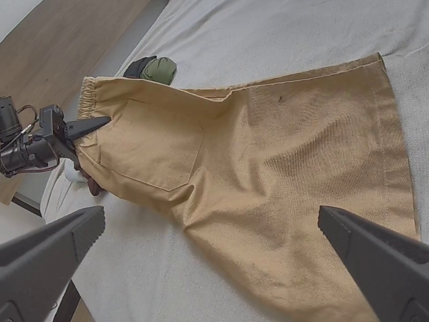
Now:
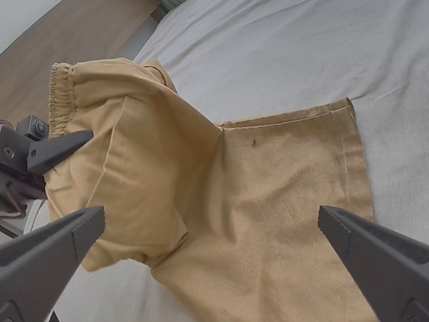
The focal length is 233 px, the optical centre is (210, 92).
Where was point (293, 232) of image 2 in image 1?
[326, 185]
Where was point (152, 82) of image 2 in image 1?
moved
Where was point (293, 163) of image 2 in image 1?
[323, 117]
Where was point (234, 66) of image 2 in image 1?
[256, 29]
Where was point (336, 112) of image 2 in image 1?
[367, 66]
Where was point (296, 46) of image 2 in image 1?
[321, 8]
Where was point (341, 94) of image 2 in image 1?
[370, 50]
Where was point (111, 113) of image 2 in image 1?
moved
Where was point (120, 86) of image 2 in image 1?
moved
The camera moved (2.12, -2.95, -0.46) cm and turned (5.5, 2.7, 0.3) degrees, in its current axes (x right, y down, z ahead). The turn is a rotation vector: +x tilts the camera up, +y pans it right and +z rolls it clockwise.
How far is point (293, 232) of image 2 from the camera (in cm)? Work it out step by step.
Match in image 1: (326, 185)
Lens distortion: too large to triangulate
Estimated depth ≈ 20.4 cm
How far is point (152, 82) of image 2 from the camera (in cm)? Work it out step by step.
Match in image 1: it moved, so can't triangulate
Estimated depth ≈ 20.9 cm
